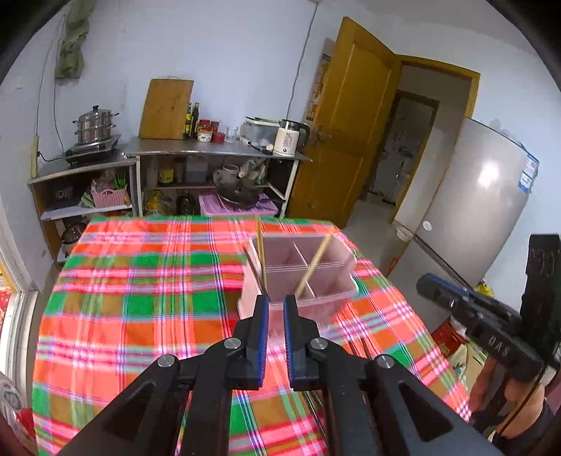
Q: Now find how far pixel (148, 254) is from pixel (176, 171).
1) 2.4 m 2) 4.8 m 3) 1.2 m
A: 3
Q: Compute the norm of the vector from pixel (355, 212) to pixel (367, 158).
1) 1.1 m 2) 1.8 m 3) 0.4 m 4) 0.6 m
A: 1
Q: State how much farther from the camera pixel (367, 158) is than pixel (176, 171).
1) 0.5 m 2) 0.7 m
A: 1
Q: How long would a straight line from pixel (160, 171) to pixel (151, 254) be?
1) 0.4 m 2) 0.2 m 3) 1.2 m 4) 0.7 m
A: 3
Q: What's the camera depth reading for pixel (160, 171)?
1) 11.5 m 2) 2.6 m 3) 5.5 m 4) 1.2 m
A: 4
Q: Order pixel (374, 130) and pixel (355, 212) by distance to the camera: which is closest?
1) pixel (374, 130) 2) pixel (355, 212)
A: 1
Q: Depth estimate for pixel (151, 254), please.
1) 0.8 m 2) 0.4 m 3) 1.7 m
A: 2
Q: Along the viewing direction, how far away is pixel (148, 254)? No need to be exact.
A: 0.4 m
